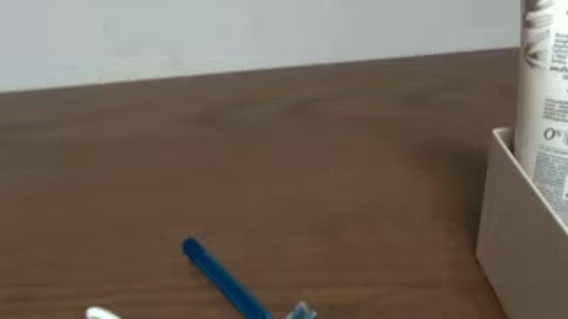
what is distance of the surface at (253, 93) to the camera
(Unit: inches) Answer: 22.4 inches
By how much does the camera's distance to the surface at (69, 137) exceed its distance to the surface at (186, 303) (inches)? Answer: 7.1 inches
Depth to the surface at (158, 123), please. (Unit: inches) Answer: 21.0 inches
Could you figure out which of the surface at (351, 13) and the surface at (383, 117) is farther away? Answer: the surface at (351, 13)
Please tell me the depth of the surface at (273, 41) as seen from the camera. (Unit: inches) Answer: 23.7 inches
